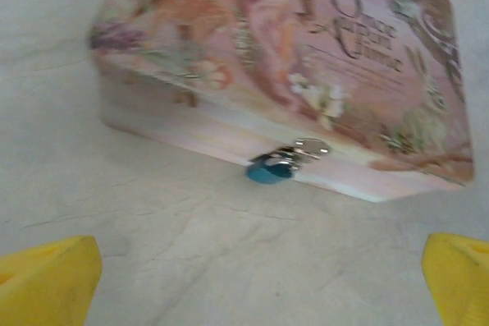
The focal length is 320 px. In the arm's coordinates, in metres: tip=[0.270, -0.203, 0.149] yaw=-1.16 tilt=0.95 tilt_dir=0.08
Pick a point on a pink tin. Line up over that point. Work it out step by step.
Pink tin: at (288, 56)
Spot straight below the gripper: (175, 266)
Offset right in the image ≈ 0.036 m
Offset up in the image ≈ 0.107 m
Image right, in the arm's axes = (cos(yaw), sin(yaw)) = (cos(-1.16), sin(-1.16)) = (0.399, -0.917)
Image up, in the arm's axes = (-sin(yaw), cos(yaw)) = (0.917, 0.399)
Move = offset right × image right + offset up × image up = 0.036 × (0.399, -0.917) + 0.107 × (0.917, 0.399) = (0.112, 0.010) m
Goal = tip + move = (0.270, -0.203) + (0.112, 0.010) = (0.382, -0.193) m
Length of the move = √(0.112² + 0.010²) = 0.112 m
Lined up already (within 0.02 m)? 0.112 ≥ 0.02, so no
